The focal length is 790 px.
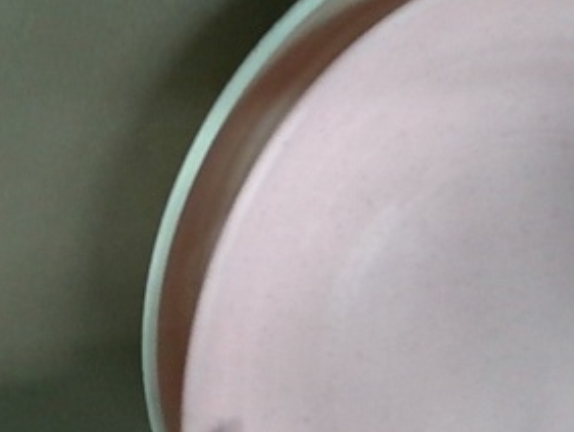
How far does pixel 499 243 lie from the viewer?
19.5 centimetres

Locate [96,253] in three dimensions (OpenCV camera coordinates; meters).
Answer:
(-0.043, 0.008, 0.176)

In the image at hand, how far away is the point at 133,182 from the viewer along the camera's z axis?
17.4 centimetres

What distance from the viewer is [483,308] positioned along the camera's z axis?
199 mm

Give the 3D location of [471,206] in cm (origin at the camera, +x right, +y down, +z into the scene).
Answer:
(4.4, -0.2, 19.0)

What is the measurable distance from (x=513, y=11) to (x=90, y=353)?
0.388ft

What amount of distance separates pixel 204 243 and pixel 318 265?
28 millimetres

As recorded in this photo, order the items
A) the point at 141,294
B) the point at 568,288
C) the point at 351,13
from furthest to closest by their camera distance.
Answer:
the point at 568,288 > the point at 141,294 > the point at 351,13

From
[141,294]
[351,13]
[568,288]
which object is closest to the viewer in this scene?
[351,13]

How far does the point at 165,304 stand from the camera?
17.3 cm

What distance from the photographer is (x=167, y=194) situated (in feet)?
0.579

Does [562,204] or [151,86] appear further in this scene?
[562,204]

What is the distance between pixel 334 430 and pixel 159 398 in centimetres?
4.6

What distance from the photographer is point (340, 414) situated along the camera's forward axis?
7.63 inches

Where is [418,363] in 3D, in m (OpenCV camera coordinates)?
(0.033, 0.037, 0.198)

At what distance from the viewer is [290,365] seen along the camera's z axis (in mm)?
185

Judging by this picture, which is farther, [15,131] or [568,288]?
[568,288]

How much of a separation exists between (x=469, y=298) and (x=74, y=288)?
0.096 metres

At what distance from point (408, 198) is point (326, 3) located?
0.169ft

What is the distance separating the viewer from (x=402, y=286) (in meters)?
0.193

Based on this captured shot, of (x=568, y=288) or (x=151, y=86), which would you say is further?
(x=568, y=288)

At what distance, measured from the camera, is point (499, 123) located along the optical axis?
0.178 meters
